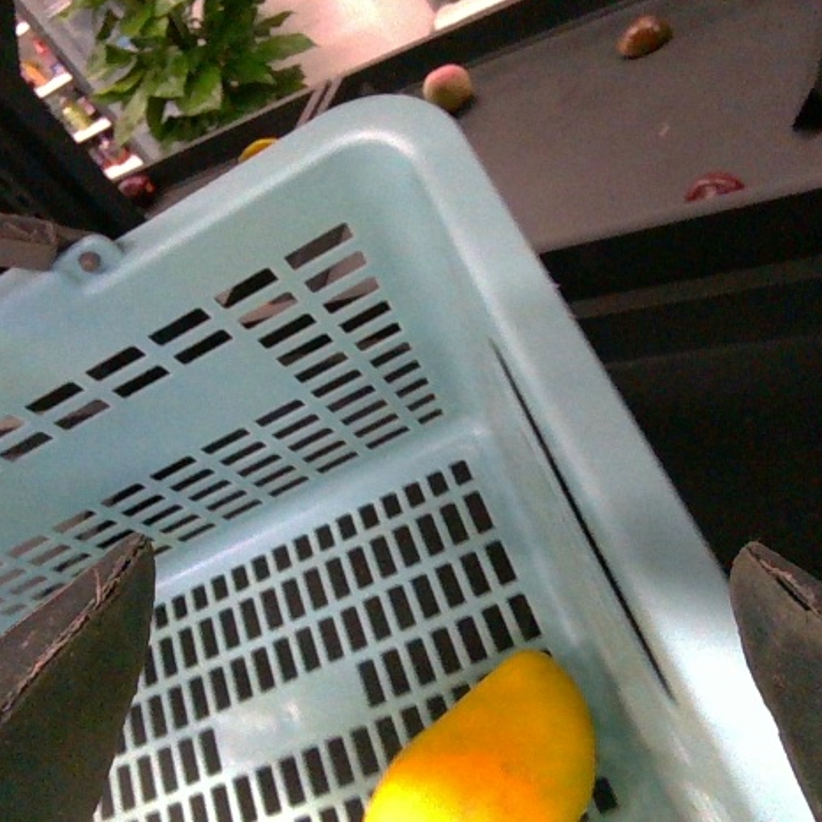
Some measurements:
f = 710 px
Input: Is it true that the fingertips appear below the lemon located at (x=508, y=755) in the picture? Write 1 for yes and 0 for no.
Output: 0
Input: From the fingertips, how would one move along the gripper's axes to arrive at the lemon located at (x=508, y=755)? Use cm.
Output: 3.6 to the right, then 16.3 down, then 7.8 forward
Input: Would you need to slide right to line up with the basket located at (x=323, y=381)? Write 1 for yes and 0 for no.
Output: 0
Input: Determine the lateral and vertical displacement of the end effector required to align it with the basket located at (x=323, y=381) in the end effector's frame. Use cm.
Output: 3.5 to the left, then 7.1 down
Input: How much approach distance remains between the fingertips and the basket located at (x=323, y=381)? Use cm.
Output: 18.9
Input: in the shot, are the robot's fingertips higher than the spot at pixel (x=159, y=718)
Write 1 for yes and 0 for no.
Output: 1
